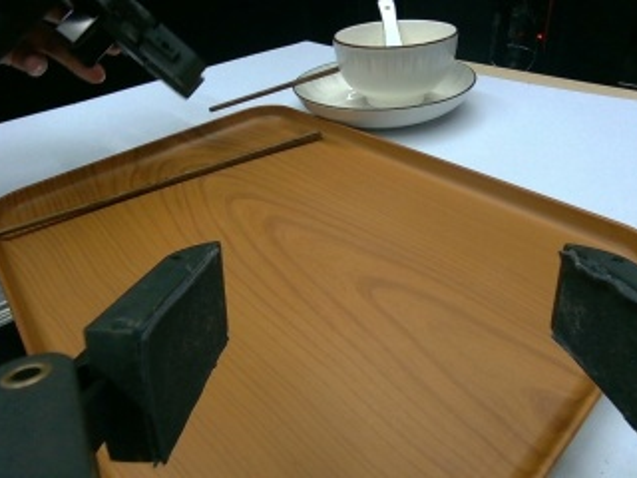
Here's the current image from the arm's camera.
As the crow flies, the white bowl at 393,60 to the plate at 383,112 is 50 mm.
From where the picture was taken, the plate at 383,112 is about 361 mm away.
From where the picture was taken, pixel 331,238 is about 267 mm away.
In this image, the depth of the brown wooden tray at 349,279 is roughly 232 mm.
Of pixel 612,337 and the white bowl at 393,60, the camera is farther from the white bowl at 393,60.
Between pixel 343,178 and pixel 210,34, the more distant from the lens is pixel 210,34.
